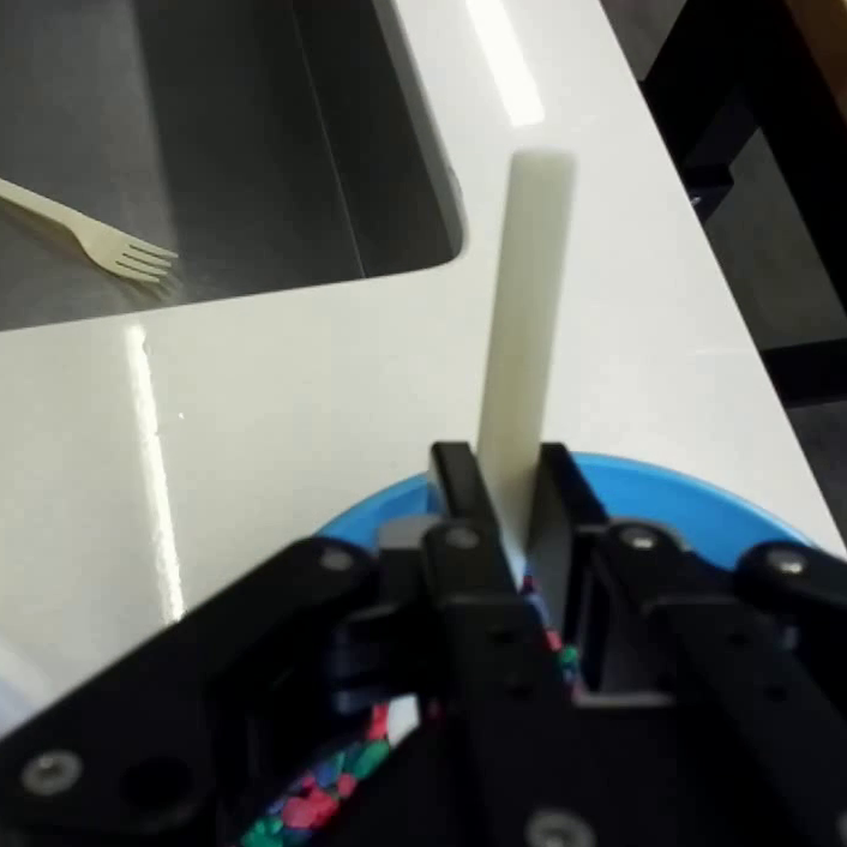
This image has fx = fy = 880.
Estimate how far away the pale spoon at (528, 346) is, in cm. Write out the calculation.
True size ≈ 1.1 cm
Opposite edges: (489, 342), (553, 350)
Size in pixels = √((553 - 489)² + (350 - 342)²) = 64 px
Depth = focal length × true size / size in pixels = 880 × 1.1 / 64 = 15.1 cm
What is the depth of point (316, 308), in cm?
29.1
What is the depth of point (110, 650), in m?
0.244
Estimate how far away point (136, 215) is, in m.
0.496
